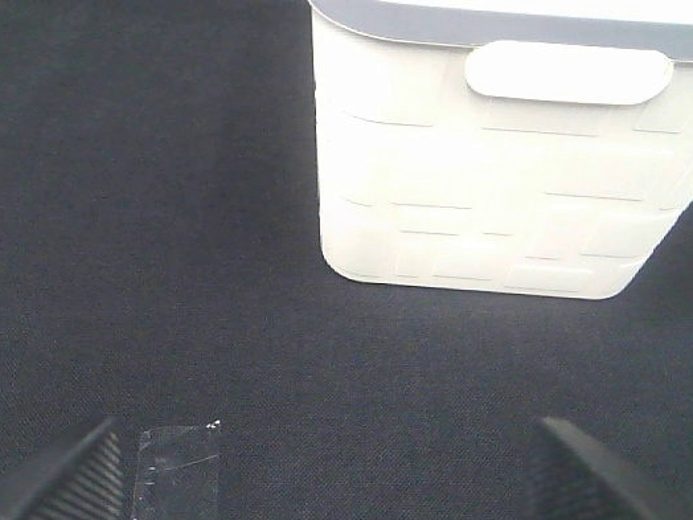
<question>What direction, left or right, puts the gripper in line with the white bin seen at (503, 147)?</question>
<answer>right</answer>
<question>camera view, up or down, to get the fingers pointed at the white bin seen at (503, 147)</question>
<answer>up</answer>
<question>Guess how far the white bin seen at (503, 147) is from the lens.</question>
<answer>34.2 centimeters</answer>
